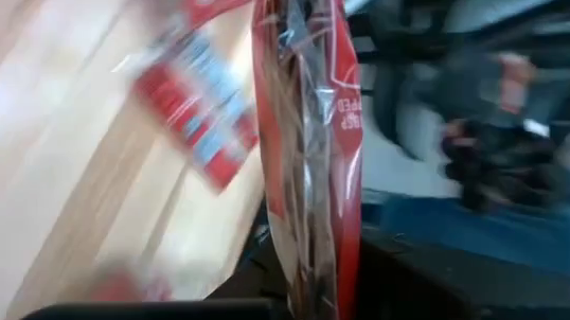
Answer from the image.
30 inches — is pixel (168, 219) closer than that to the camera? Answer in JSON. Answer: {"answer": true}
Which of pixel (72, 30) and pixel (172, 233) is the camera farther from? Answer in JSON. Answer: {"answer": "pixel (172, 233)"}
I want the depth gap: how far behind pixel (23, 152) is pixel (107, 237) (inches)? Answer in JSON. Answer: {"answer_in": 2.4}
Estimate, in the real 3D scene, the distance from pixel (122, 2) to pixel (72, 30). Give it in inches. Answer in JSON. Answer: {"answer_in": 2.4}
